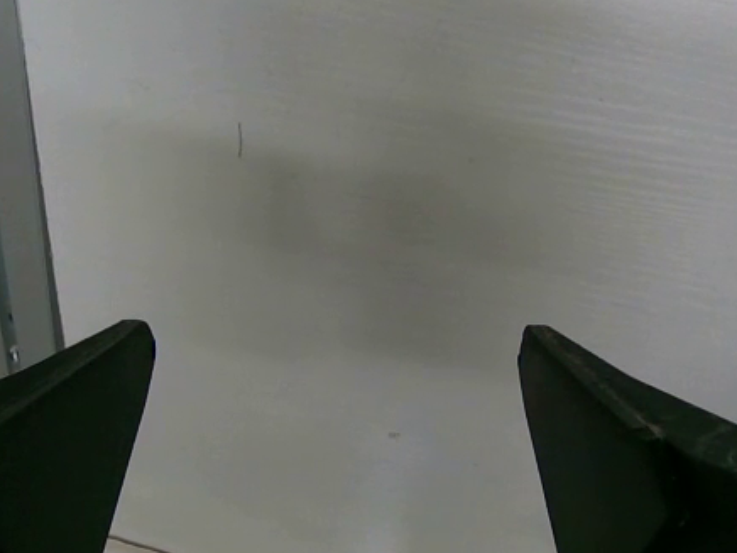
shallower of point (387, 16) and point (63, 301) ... Point (387, 16).
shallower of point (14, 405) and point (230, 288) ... Point (14, 405).
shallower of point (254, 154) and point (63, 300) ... Point (254, 154).
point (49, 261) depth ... 28.9 cm.
